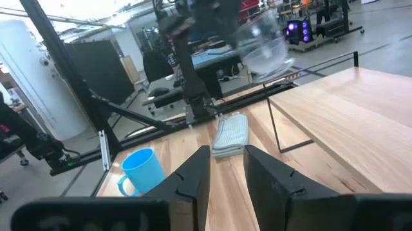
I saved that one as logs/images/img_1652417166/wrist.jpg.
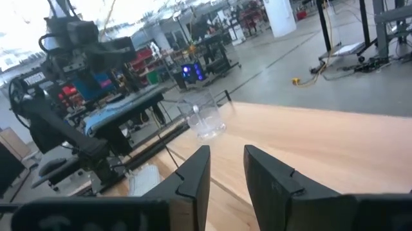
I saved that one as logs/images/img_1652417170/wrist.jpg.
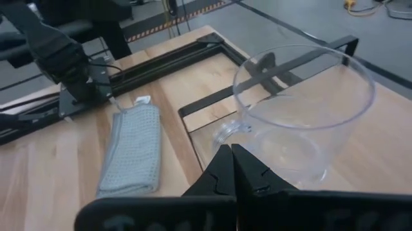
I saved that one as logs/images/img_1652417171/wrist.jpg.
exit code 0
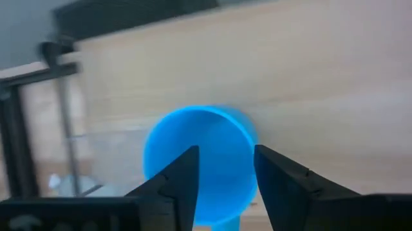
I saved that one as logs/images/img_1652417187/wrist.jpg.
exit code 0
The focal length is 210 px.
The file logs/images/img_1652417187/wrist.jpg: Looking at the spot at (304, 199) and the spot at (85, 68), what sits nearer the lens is the spot at (304, 199).
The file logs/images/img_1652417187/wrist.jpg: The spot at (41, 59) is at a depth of 0.46 meters.
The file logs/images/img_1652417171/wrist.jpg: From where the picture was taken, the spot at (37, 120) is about 0.47 meters away.
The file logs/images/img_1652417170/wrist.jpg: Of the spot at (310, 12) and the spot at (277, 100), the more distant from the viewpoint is the spot at (310, 12).
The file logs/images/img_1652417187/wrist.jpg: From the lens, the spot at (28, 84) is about 0.51 meters away.
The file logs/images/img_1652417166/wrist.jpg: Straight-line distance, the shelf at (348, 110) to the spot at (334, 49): 4.12 meters.
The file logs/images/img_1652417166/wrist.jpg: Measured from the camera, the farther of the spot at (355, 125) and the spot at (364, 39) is the spot at (364, 39).
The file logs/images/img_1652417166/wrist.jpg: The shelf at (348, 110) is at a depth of 0.31 meters.
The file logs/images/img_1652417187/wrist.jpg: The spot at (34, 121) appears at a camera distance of 0.51 meters.
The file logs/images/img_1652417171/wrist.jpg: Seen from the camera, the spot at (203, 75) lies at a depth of 0.52 meters.
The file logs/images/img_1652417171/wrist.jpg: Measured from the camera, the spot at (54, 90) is 0.58 meters away.
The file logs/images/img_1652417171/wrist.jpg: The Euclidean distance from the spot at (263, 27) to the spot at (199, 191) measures 2.73 meters.
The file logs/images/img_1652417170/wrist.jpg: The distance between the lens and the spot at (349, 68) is 2.74 meters.
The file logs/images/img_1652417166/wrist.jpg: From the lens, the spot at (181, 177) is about 0.07 meters away.
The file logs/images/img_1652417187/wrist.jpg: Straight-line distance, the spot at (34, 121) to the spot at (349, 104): 0.64 meters.
